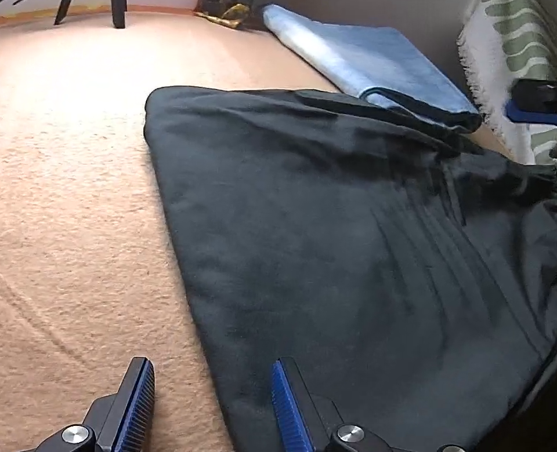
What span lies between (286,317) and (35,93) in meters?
0.226

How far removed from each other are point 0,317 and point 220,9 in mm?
453

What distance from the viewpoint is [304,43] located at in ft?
1.229

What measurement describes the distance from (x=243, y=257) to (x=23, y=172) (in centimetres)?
12.2

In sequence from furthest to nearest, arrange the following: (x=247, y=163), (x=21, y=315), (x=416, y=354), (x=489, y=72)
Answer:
1. (x=489, y=72)
2. (x=247, y=163)
3. (x=416, y=354)
4. (x=21, y=315)

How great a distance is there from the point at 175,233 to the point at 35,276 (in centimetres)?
6.2

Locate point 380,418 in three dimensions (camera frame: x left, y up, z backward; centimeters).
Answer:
(-4.3, -7.3, -12.1)

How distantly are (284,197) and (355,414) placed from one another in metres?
0.108

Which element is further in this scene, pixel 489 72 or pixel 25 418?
pixel 489 72

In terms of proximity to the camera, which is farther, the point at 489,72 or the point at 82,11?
the point at 489,72

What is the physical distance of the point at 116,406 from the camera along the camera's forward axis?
3.00 inches

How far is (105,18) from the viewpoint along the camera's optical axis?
341mm

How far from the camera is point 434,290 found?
6.95 inches

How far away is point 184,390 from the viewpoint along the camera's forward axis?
4.24 inches

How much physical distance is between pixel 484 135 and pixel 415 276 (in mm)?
461

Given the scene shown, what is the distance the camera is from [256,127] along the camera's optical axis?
0.202m

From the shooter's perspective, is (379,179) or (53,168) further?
(379,179)

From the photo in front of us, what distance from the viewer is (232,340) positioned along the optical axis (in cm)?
12.1

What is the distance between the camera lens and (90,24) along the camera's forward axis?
0.319 meters

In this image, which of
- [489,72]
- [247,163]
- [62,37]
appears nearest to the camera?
[247,163]

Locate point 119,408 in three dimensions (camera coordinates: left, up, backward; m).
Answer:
(0.040, -0.047, -0.076)

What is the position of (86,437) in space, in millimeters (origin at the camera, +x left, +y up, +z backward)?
(42, -48, -61)

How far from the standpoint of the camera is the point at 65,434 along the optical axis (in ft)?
0.199
